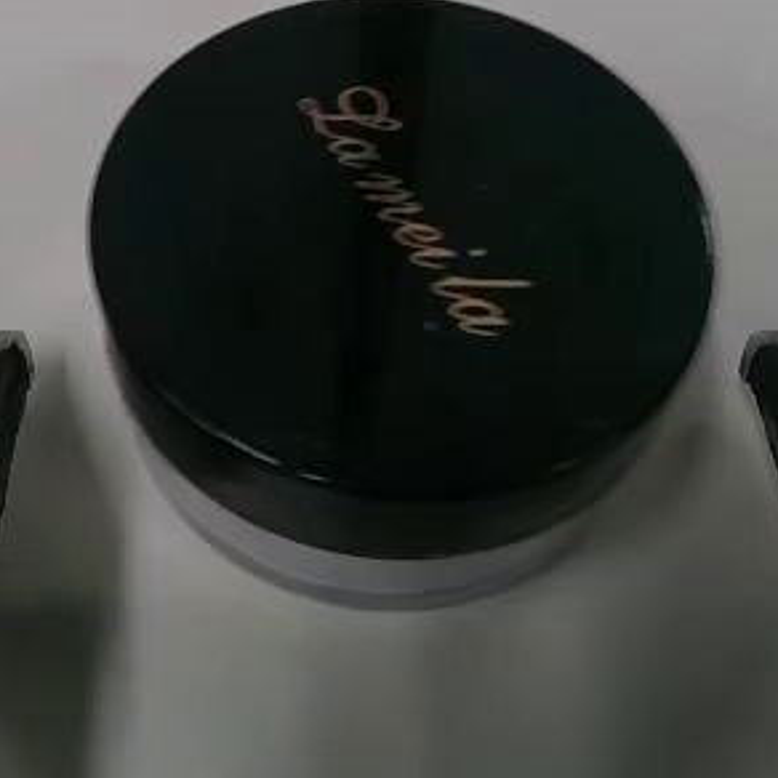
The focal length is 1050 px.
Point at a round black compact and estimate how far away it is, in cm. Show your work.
Location: (398, 241)
Endpoints: (124, 124), (635, 447)
Span in pixels = sqrt((635 - 124)^2 + (447 - 124)^2) = 605 px
True span: about 4.9 cm
Distance from the camera = focal length * true span / span in pixels = 1050 * 4.9 / 605 = 8.5 cm
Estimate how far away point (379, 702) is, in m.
0.10
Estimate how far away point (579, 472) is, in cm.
7.8
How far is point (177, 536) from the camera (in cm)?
10.3
